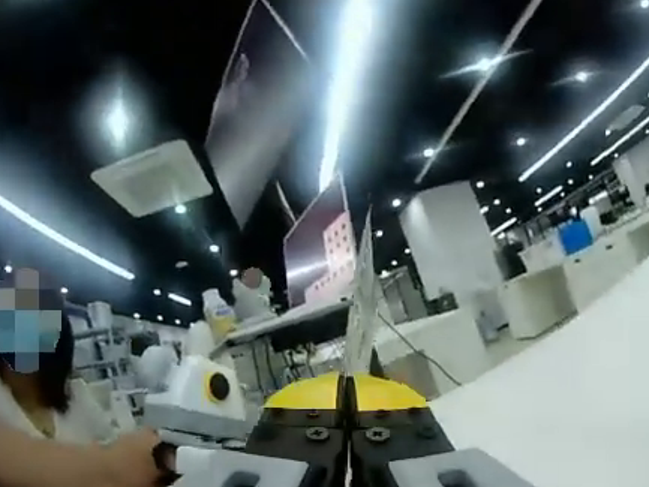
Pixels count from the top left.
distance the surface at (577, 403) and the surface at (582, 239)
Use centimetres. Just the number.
277.8
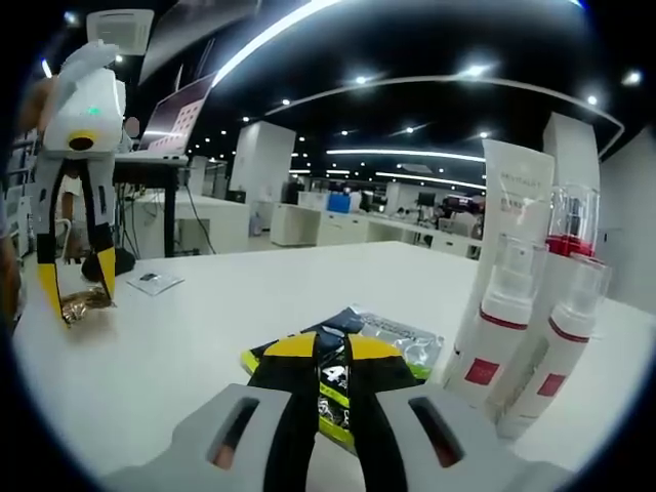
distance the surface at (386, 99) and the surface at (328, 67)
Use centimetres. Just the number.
113.2
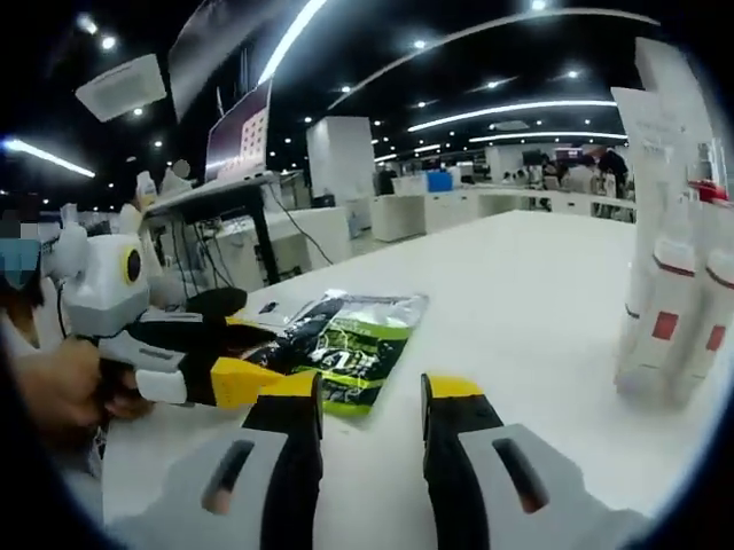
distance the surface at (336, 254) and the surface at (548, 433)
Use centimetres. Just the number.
197.5
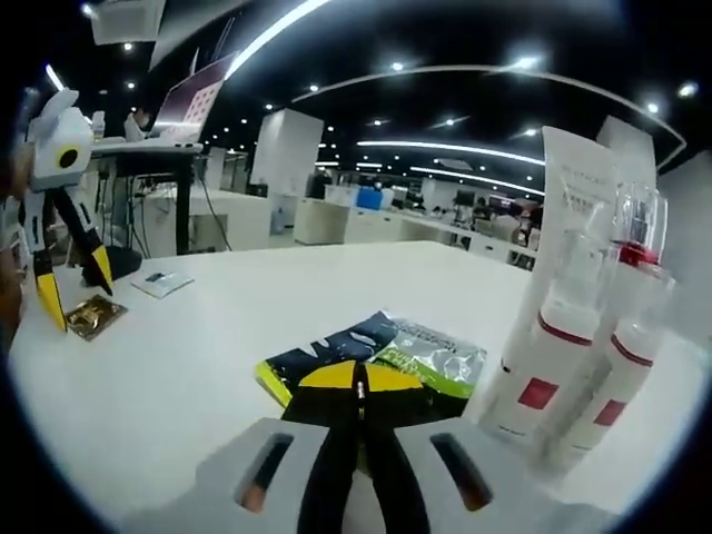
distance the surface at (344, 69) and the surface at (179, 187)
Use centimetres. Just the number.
323.0
